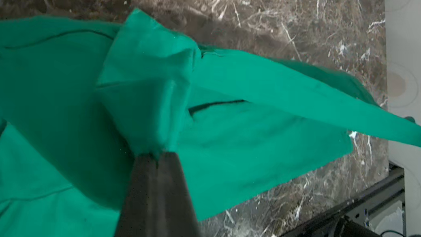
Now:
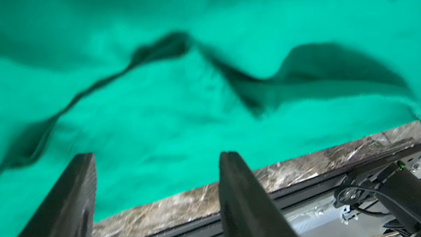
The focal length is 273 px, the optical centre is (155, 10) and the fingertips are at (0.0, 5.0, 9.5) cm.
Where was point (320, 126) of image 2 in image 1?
[249, 171]
